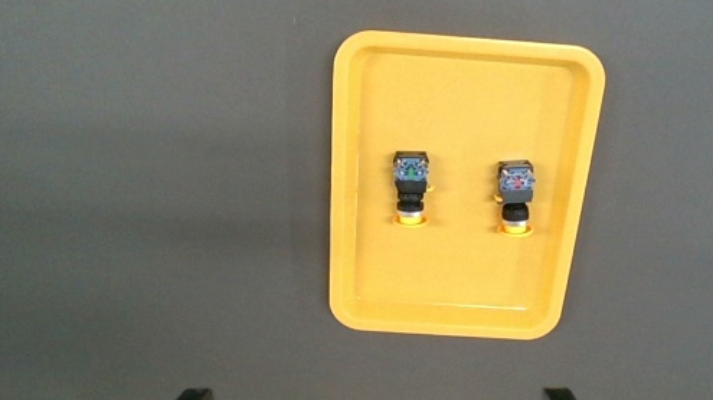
> Is the width of the tray at (444, 289) above 0.2 metres? Write 1 for yes and 0 for no.
1
> What's the depth of the tray at (444, 289) in this frame in meters?
Approx. 0.657 metres
